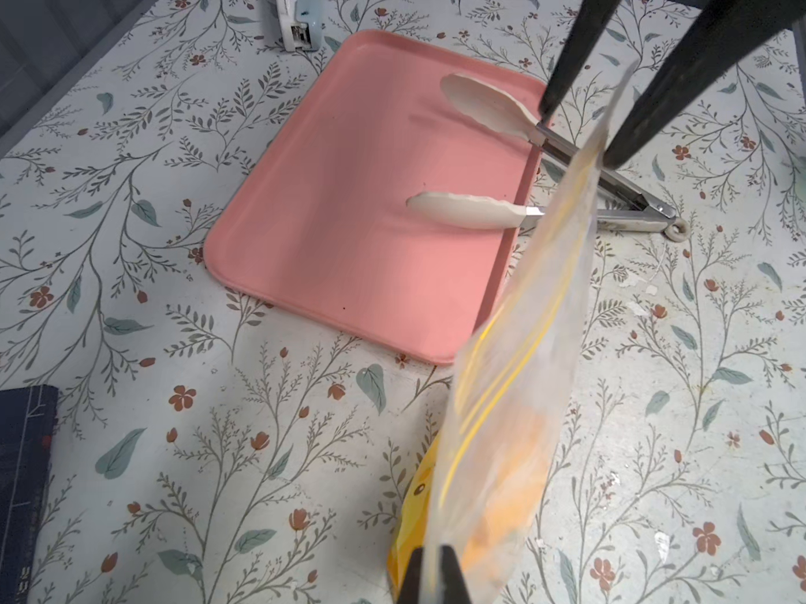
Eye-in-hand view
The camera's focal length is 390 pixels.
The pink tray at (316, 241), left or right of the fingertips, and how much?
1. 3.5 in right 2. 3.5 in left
2.
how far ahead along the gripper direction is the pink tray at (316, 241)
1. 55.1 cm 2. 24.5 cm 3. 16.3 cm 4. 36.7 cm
2.
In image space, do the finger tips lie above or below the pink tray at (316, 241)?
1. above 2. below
2.
